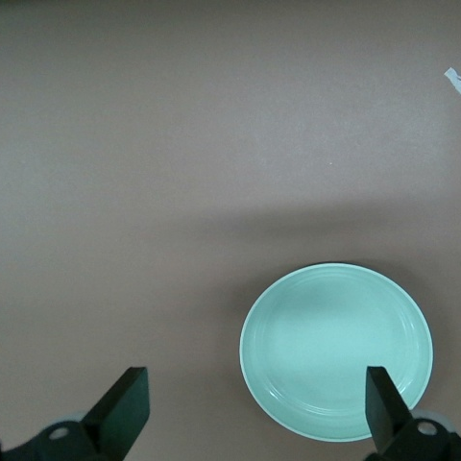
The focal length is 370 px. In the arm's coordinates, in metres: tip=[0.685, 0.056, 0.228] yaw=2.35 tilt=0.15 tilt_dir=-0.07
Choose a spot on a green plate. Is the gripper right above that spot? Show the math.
Green plate: pixel (328, 321)
Where the gripper would land: (296, 251)
Gap right in the picture ≈ 0.034 m
Gap up in the picture ≈ -0.075 m
Picture right, in the arm's axes = (cos(yaw), sin(yaw)) = (cos(2.35), sin(2.35)) = (-0.703, 0.711)
Picture up, in the arm's axes = (-sin(yaw), cos(yaw)) = (-0.711, -0.703)
Move = gap right * picture right + gap up * picture up = 0.034 * (-0.703, 0.711) + (-0.075) * (-0.711, -0.703) = (0.029, 0.077) m
Target = tip + move = (0.685, 0.056) + (0.029, 0.077) = (0.714, 0.133) m
Length of the move = sqrt(0.029^2 + 0.077^2) = 0.082 m
Lined up (within 0.02 m)? 0.082 >= 0.02, so no
